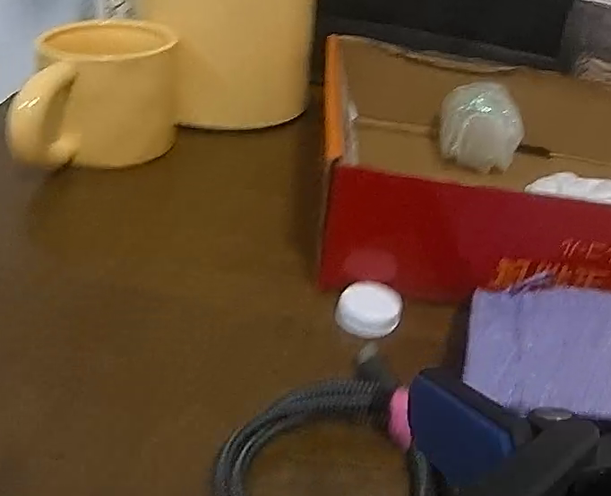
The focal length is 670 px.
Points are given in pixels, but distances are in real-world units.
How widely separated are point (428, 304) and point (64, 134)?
0.803 feet

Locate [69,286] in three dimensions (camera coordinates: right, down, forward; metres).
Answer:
(-0.113, 0.020, 0.308)

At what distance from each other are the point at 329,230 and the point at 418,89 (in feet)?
0.757

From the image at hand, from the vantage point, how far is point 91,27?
43.9 centimetres

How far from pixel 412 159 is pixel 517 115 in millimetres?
83

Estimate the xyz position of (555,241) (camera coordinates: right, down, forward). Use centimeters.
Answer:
(12.1, -0.2, 30.5)

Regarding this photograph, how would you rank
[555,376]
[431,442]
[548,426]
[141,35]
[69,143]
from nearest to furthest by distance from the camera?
[548,426] → [431,442] → [555,376] → [69,143] → [141,35]

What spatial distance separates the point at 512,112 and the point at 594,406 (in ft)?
0.896

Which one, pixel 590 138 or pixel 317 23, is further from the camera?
pixel 317 23

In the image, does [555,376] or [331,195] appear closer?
[555,376]

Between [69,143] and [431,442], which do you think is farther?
[69,143]

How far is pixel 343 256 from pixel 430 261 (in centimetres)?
4.2

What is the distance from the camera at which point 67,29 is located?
427 millimetres

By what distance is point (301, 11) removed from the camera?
47.1cm

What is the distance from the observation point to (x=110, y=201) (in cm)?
38.2

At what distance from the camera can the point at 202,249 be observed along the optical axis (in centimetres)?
35.1

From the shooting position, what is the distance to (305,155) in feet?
1.517

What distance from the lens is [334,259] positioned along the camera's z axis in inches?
12.54

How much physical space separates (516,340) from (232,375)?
0.392 feet

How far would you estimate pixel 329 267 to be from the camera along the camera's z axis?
32.1 centimetres

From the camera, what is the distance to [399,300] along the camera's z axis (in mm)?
318

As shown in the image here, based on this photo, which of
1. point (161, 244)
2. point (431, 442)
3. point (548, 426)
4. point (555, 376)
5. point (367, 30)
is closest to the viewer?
point (548, 426)

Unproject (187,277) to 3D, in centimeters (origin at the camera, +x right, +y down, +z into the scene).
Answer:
(-5.8, 1.5, 32.8)
